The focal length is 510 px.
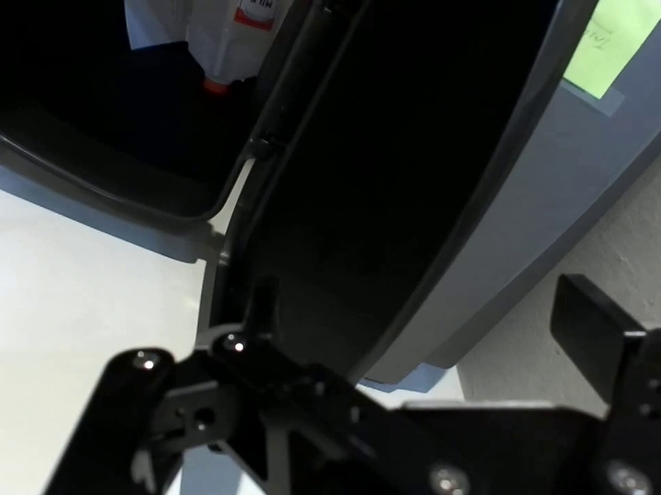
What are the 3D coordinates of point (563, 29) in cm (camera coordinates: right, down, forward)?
(7.6, -7.1, 16.6)

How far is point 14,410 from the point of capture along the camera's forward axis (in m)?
0.370

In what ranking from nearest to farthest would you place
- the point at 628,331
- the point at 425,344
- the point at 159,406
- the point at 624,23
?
the point at 159,406 → the point at 628,331 → the point at 624,23 → the point at 425,344

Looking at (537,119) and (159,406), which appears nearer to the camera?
(159,406)

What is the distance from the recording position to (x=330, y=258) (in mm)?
338

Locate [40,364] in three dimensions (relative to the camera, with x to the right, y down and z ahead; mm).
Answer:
(-232, 94, 404)

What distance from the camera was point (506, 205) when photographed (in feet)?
1.481

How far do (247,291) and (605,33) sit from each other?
1.177 feet

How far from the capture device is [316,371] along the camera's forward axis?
3.84 inches

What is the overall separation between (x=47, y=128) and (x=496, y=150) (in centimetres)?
49.2

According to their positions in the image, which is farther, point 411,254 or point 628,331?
point 411,254

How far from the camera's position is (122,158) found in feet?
1.792

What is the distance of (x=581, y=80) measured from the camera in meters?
0.403

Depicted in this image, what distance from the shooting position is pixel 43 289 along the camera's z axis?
1.487 ft

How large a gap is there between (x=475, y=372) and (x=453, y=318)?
0.134 meters

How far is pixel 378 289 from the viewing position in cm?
23.8

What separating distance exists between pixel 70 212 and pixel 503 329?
49.5 centimetres
